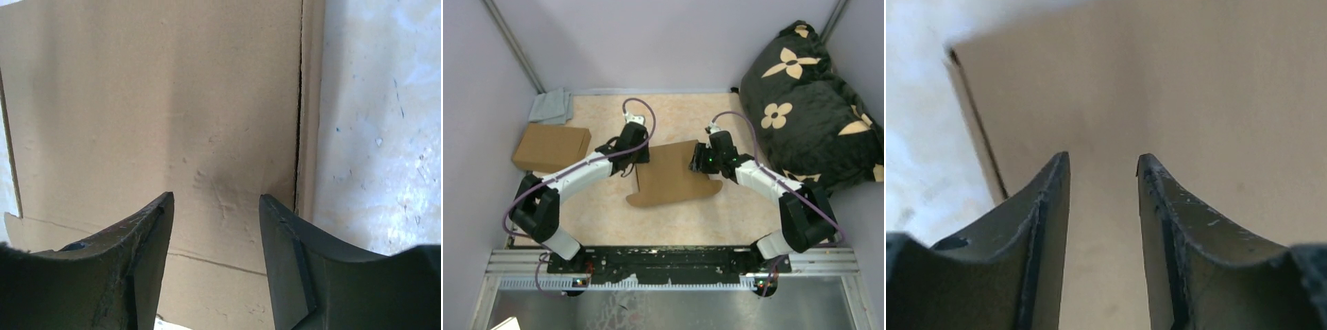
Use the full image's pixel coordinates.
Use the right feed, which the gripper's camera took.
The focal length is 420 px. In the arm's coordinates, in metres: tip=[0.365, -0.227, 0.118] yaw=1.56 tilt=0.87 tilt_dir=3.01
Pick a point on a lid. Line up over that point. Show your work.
Lid: at (1239, 122)
Spot straight below the gripper: (1094, 151)
Error right in the image ≈ 0.074 m
Error up in the image ≈ 0.013 m
Image right, in the arm's axes = (cos(yaw), sin(yaw)) = (cos(1.56), sin(1.56)) = (0.011, 1.000)
Image up, in the arm's axes = (-sin(yaw), cos(yaw)) = (-1.000, 0.011)
Move = error right × image right + error up × image up = 0.074 × (0.011, 1.000) + 0.013 × (-1.000, 0.011) = (-0.012, 0.074) m
New position = tip + move = (0.365, -0.227) + (-0.012, 0.074) = (0.353, -0.153) m
Distance to move = √((-0.012)² + 0.074²) = 0.075 m
Lined up already (within 0.02 m)? 0.075 ≥ 0.02, so no
